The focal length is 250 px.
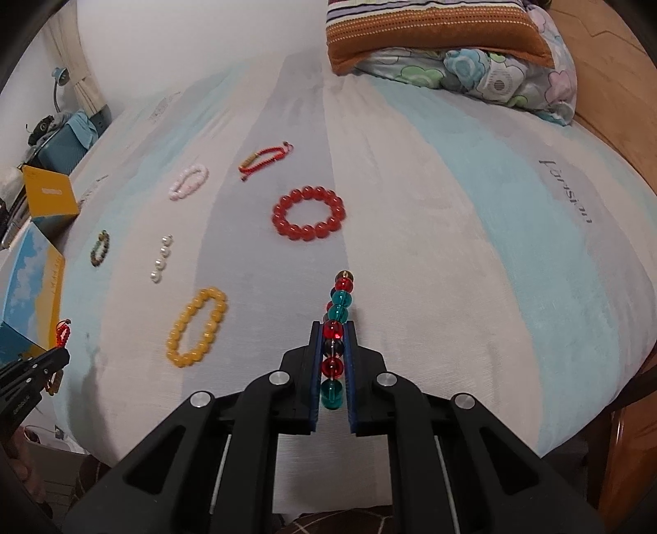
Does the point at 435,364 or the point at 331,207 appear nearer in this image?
the point at 435,364

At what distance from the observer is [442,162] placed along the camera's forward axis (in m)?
0.296

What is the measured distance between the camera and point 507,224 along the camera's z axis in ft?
0.743

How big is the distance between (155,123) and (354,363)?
40.77 inches

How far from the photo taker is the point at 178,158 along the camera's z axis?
397 mm

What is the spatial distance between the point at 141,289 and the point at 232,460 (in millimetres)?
265

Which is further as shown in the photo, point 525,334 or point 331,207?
point 331,207

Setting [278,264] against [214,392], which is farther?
[278,264]

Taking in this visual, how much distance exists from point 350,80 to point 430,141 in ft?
1.473

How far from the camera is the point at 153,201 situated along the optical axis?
12.32 inches

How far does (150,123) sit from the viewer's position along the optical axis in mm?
642

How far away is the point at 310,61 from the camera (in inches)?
28.12

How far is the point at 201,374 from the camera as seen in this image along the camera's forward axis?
17.2cm

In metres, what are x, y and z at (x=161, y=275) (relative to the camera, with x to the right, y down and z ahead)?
(-0.190, 0.007, 0.230)

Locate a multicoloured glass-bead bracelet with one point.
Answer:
(339, 303)

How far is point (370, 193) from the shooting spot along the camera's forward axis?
269 millimetres

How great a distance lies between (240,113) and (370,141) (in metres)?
0.372

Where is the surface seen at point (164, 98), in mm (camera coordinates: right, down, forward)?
(-767, -761, 749)
